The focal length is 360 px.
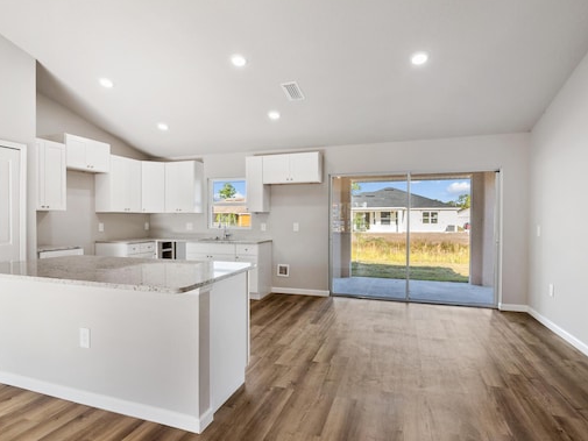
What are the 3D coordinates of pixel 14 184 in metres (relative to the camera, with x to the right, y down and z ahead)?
(-2.91, -0.38, 3.54)

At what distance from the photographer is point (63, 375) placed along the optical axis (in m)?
2.33

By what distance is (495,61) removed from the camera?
3.57 m

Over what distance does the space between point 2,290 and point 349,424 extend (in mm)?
2629

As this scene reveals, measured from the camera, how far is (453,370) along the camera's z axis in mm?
2987

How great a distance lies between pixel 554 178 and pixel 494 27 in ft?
6.46

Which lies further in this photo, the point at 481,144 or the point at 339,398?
the point at 481,144

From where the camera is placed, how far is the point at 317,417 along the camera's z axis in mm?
2218

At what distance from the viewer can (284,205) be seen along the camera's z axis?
5875 mm

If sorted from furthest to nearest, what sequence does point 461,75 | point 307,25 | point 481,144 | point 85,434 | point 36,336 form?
point 481,144 > point 461,75 > point 307,25 > point 36,336 > point 85,434

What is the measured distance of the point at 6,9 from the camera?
319 cm

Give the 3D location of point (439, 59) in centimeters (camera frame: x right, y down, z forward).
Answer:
(140, -156, 357)

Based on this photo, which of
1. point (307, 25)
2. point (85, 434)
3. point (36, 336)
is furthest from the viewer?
point (307, 25)

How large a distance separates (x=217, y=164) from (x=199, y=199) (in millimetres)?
682

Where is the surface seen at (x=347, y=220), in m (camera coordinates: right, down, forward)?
(0.85, 0.00, 5.80)

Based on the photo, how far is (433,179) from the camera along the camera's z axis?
560 cm

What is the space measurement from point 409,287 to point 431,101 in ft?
8.77

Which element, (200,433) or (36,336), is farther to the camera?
(36,336)

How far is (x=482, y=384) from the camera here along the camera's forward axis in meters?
2.75

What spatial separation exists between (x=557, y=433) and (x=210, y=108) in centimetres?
453

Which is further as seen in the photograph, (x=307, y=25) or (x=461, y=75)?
(x=461, y=75)

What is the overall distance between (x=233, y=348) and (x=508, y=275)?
4184mm

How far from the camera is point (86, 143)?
187 inches
